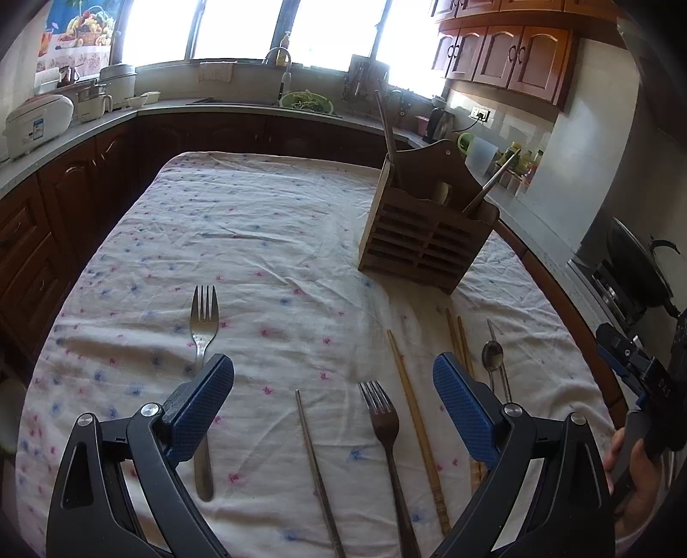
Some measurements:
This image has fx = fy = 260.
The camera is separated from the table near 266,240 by 34.0 centimetres.
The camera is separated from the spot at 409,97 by 132.1 centimetres.
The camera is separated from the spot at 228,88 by 127.7 centimetres.
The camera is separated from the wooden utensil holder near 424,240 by 30.2 centimetres.
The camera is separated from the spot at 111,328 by 18.7 centimetres.
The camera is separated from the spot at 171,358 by 18.9 centimetres.
